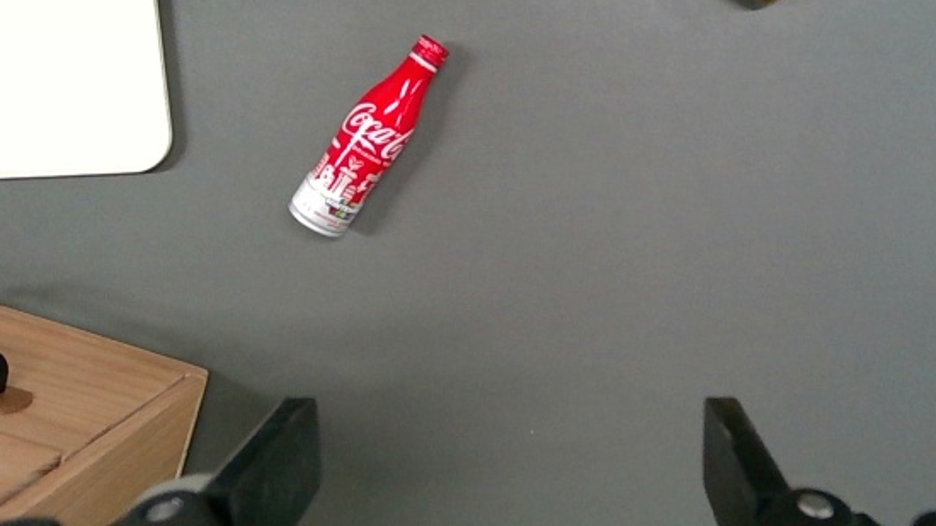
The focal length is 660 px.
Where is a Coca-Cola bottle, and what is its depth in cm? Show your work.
Location: (368, 135)
Endpoints: (309, 228), (437, 41)
Apparent size = √((437 - 309)² + (228 - 41)²) = 227 px
True size ≈ 19.3 cm
Distance = focal length · true size / apparent size = 660 · 19.3 / 227 = 56.1 cm
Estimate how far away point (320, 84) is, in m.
0.586
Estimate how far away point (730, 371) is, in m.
0.627
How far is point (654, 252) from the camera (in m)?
0.612
